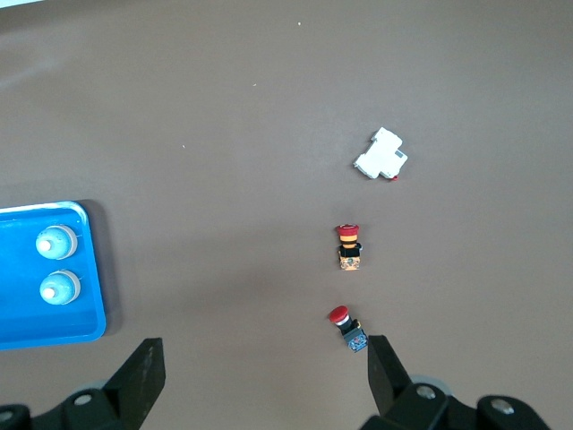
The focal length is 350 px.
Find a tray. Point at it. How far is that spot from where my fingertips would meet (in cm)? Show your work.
Where the fingertips would meet: at (265, 342), depth: about 16.4 cm
Tray: at (30, 322), depth: about 67.2 cm
Ahead = object depth - fingertip depth = 67.2 - 16.4 = 50.8 cm
Right of the fingertips: about -49.4 cm
Down from the fingertips: about 14.7 cm
Distance = sqrt(ahead^2 + right^2 + down^2) = sqrt(50.8^2 + (-49.4)^2 + 14.7^2) = 72.4 cm
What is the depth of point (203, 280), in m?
0.648
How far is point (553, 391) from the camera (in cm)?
63.9
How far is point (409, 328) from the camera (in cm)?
63.9
